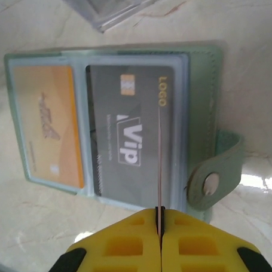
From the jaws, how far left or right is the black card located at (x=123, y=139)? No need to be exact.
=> 21 millimeters left to line up with the black card located at (x=123, y=139).
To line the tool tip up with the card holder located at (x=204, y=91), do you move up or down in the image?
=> Up.
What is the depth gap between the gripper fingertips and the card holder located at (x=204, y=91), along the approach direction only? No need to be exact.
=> Around 51 millimeters to go.
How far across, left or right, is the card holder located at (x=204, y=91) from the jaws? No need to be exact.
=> Best guess: 23 millimeters right.
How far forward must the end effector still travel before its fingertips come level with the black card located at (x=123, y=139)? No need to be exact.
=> That'd be 56 millimeters.
